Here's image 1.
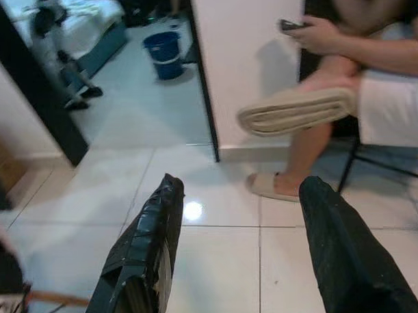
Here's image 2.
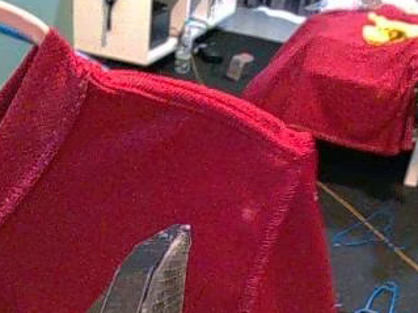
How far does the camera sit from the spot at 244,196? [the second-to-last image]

It's about 1070 mm away.

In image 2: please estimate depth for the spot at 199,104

Looks like 181 mm.

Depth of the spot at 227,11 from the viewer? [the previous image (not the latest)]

About 830 mm.

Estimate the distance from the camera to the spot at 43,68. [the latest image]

It's 169 mm away.

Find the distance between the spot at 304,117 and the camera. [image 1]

It's about 640 mm away.

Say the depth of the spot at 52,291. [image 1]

Depth: 865 mm.

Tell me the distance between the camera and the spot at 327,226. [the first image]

Roughly 77 mm.

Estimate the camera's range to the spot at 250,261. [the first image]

The depth is 890 mm.

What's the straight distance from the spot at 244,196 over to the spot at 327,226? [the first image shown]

Estimated: 1008 mm.

